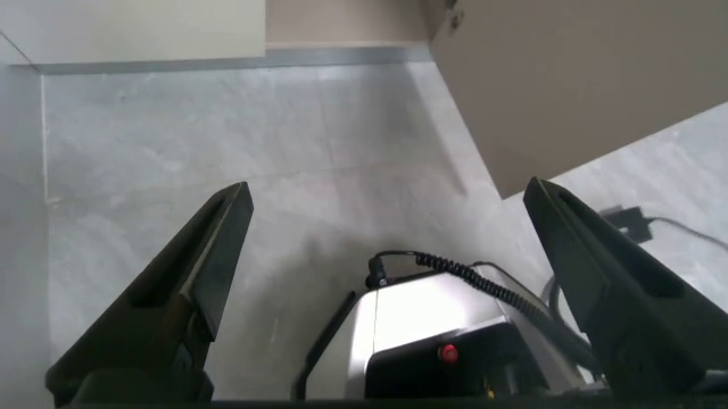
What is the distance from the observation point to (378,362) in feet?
1.704

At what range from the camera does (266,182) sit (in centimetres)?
78.6

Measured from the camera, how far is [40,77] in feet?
2.269

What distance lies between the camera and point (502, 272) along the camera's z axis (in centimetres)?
61.6

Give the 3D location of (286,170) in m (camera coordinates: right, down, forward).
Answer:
(-0.160, -0.080, 0.802)

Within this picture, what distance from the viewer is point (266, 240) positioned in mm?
759

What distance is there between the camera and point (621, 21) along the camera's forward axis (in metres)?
0.459

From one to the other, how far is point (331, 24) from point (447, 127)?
1.246ft

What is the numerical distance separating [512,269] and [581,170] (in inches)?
14.16

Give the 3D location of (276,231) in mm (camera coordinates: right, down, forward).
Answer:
(-172, 48, 769)

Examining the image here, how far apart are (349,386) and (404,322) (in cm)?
11.6

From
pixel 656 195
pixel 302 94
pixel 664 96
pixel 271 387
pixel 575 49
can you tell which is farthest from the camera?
pixel 656 195

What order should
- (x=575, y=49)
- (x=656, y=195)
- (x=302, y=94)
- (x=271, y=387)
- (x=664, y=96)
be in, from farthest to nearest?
(x=656, y=195) > (x=302, y=94) > (x=271, y=387) > (x=575, y=49) > (x=664, y=96)

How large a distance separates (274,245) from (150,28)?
1.429 feet

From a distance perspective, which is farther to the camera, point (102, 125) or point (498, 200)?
point (498, 200)

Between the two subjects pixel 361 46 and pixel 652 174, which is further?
pixel 652 174

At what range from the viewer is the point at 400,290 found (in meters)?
0.549

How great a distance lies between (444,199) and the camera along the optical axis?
88.4cm

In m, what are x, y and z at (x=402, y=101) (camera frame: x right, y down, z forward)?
(0.104, -0.263, 0.914)

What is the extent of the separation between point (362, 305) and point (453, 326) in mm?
147

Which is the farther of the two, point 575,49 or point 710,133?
point 710,133

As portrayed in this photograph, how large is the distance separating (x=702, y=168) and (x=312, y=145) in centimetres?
119.3

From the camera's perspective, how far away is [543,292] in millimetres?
888
